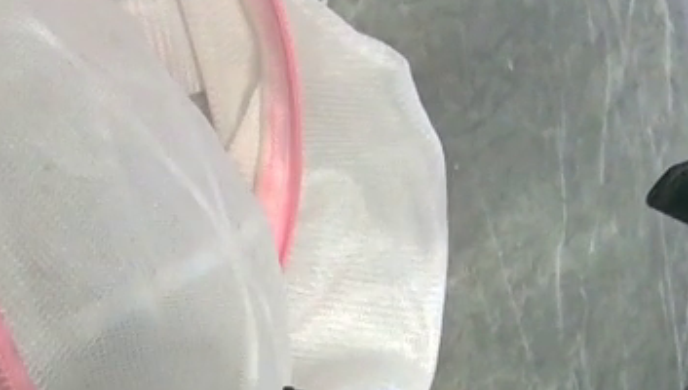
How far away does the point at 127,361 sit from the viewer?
0.13m

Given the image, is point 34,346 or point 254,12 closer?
point 34,346

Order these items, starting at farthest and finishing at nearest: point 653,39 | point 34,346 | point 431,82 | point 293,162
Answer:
1. point 653,39
2. point 431,82
3. point 293,162
4. point 34,346

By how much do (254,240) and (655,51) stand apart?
0.48m

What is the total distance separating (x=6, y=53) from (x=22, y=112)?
1.0 cm

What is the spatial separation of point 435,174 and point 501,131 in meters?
0.16

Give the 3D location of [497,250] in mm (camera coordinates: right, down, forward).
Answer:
(68, 26, 397)

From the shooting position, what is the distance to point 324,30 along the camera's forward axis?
0.826 feet

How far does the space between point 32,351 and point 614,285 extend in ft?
1.37

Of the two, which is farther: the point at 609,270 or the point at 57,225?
the point at 609,270

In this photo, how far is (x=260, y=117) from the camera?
22.4 centimetres

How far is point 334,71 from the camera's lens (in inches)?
9.91

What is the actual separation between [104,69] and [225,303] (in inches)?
1.85

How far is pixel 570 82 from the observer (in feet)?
1.58

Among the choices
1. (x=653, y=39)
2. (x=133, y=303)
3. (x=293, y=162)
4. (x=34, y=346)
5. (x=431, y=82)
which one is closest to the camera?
(x=34, y=346)

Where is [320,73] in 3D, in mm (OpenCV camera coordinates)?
(-8, -34, 248)

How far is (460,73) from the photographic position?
39.8 cm

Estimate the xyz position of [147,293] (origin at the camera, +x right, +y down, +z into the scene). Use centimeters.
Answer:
(-3.2, 1.6, 13.4)

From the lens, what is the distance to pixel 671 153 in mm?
580

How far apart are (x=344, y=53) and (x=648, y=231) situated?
33.4cm

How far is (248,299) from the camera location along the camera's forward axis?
159 mm

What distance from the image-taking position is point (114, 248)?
131mm

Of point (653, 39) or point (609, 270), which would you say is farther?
point (653, 39)
